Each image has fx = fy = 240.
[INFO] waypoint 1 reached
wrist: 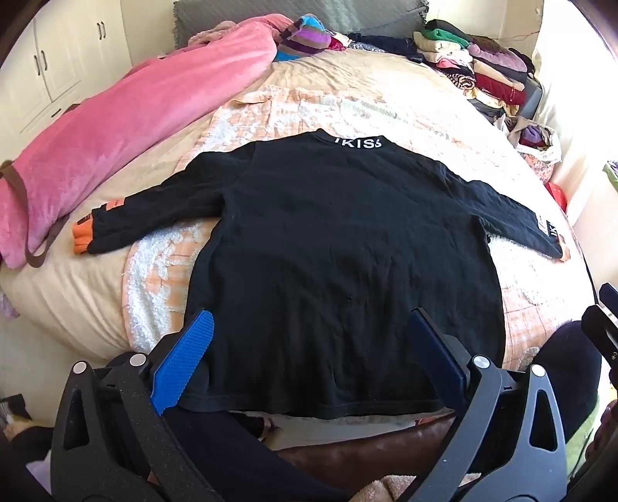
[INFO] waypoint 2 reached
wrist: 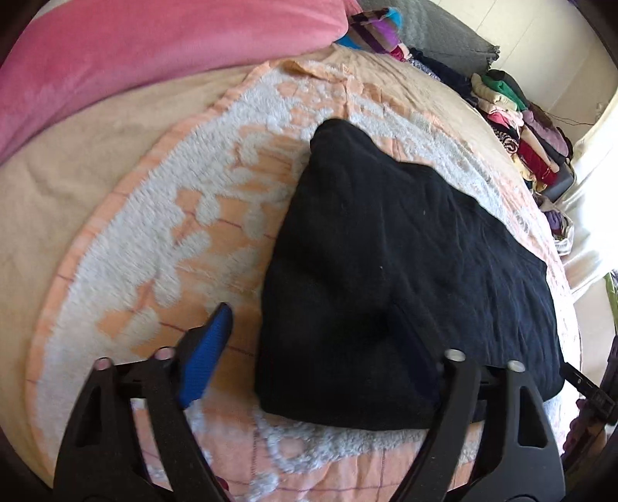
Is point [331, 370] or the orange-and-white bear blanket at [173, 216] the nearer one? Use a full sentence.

Comparing point [331, 370] with the orange-and-white bear blanket at [173, 216], the nearer to the camera is point [331, 370].

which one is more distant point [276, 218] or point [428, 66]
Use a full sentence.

Of the two, point [276, 218] and point [428, 66], the farther is point [428, 66].

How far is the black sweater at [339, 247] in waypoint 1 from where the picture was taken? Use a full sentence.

Looking through the camera, the black sweater at [339, 247] in waypoint 1 is about 290 millimeters away.

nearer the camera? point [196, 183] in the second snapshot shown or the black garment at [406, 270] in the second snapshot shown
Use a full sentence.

When point [196, 183] in the second snapshot shown and the black garment at [406, 270] in the second snapshot shown are compared by distance to the camera, the closer is the black garment at [406, 270] in the second snapshot shown.

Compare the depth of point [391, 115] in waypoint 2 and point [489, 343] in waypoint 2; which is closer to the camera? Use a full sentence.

Comparing point [391, 115] in waypoint 2 and point [489, 343] in waypoint 2, the smaller distance from the camera belongs to point [489, 343] in waypoint 2.

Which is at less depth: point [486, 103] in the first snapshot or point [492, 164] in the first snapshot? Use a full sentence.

Between point [486, 103] in the first snapshot and point [492, 164] in the first snapshot, the one closer to the camera is point [492, 164] in the first snapshot.

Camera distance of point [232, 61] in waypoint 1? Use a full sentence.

The estimated depth of point [232, 61] in waypoint 1 from the camera is 576 millimeters.

